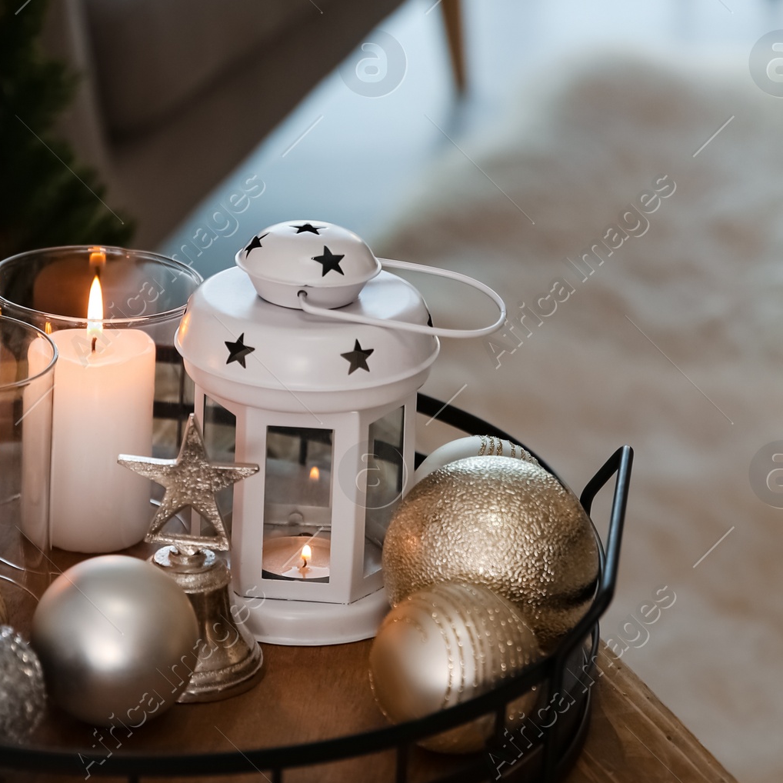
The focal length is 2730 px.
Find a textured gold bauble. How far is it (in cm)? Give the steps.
Location: (495, 539)
Opposite edges: (394, 511), (597, 569)
Apparent span = √((597 − 394)² + (569 − 511)²) = 211 px
Real span ≈ 7.1 cm
Distance from the camera = focal length × real span / apparent span = 2730 × 7.1 / 211 = 91.9 cm
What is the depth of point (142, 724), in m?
0.885
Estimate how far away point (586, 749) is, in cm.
91.3
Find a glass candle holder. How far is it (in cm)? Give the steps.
Location: (103, 377)
Opposite edges: (95, 248), (118, 551)
Apparent span = √((118 − 95)² + (551 − 248)²) = 304 px
Real span ≈ 10.9 cm
Distance from the camera = focal length × real span / apparent span = 2730 × 10.9 / 304 = 97.9 cm
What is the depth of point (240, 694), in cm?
91.0
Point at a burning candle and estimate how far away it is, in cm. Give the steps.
Location: (101, 432)
Opposite edges: (95, 551), (97, 277)
Apparent span = √((97 − 95)² + (551 − 277)²) = 274 px
Real span ≈ 9.8 cm
Distance from the camera = focal length × real span / apparent span = 2730 × 9.8 / 274 = 97.6 cm
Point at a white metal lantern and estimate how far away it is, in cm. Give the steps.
Location: (313, 419)
Opposite edges: (305, 644), (313, 220)
Apparent span = √((313 − 305)² + (644 − 220)²) = 424 px
Real span ≈ 14.5 cm
Distance from the camera = focal length × real span / apparent span = 2730 × 14.5 / 424 = 93.4 cm
